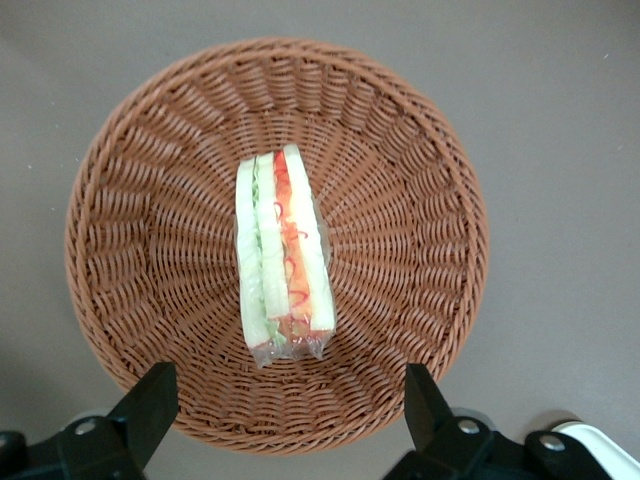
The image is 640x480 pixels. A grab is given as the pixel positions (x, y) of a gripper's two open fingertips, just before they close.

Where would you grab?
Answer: [[230, 292], [340, 260]]

